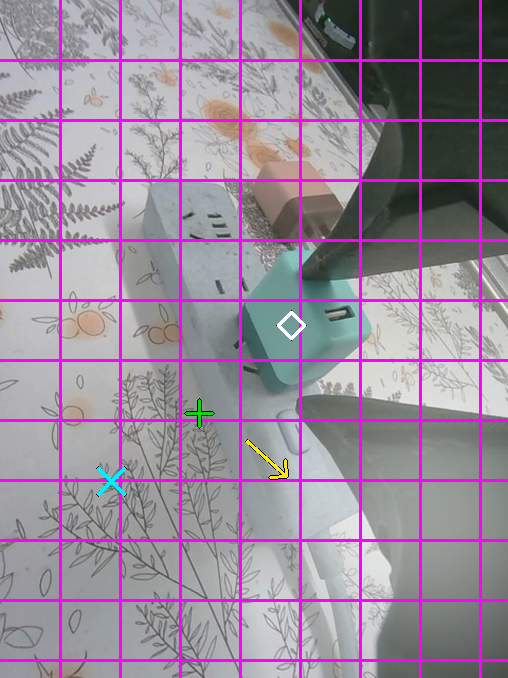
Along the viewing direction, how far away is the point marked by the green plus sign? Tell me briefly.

Somewhere near 18.5 centimetres.

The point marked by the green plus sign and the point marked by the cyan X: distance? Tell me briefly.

Around 4.6 centimetres.

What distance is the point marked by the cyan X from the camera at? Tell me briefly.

The depth is 15.8 centimetres.

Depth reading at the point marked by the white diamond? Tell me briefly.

Somewhere near 14.9 centimetres.

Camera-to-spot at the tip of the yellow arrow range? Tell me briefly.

15.7 centimetres from the camera.

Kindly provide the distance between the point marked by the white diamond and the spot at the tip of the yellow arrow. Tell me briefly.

Somewhere around 5.7 centimetres.

